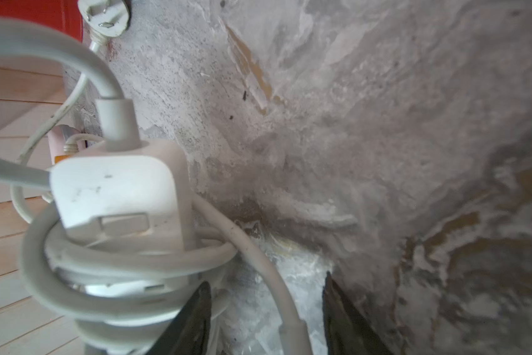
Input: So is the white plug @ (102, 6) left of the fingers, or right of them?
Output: Left
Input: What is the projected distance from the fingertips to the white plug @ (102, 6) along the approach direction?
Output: 146 mm
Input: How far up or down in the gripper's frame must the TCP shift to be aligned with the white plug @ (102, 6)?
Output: 126 mm up
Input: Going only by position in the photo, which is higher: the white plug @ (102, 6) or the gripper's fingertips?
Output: The white plug @ (102, 6)
